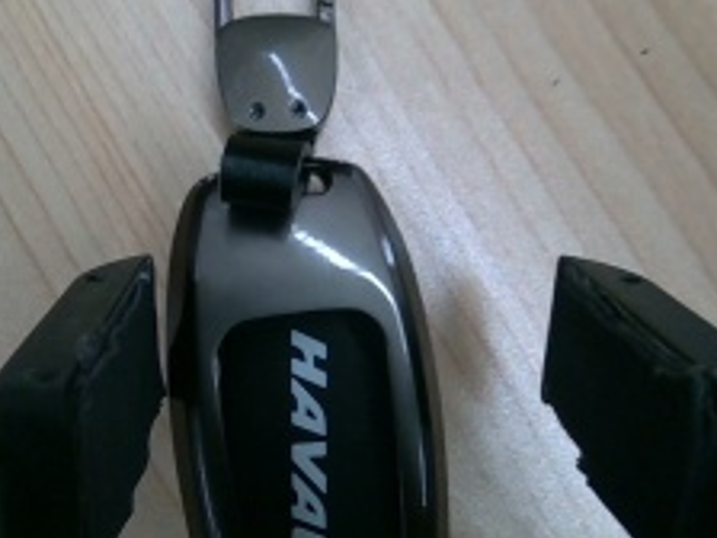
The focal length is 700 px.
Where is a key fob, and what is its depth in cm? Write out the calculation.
Location: (302, 376)
Edges: (175, 421), (437, 397)
Span in pixels = √((437 − 175)² + (421 − 397)²) = 263 px
True span ≈ 3.9 cm
Distance from the camera = focal length × true span / span in pixels = 700 × 3.9 / 263 = 10.4 cm
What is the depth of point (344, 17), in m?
0.13
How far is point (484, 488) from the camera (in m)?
0.12
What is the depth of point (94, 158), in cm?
12.3
